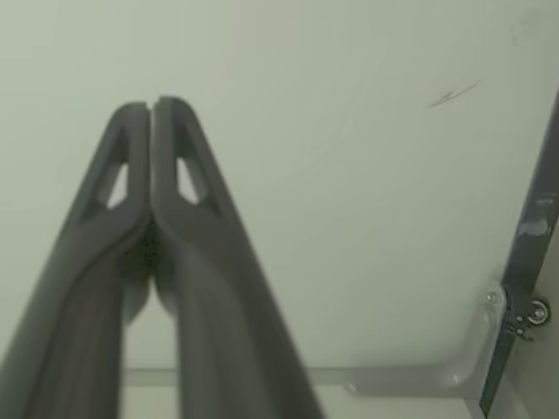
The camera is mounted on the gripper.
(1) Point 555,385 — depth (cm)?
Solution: Its depth is about 111.7 centimeters.
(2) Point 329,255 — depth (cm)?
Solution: Its depth is about 106.5 centimeters.
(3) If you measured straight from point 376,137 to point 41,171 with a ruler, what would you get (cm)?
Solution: Roughly 45.8 centimeters.
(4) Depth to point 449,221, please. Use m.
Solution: The depth is 1.064 meters.
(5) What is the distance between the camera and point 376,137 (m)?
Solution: I'd estimate 0.952 meters.
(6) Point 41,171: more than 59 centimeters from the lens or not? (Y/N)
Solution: Y
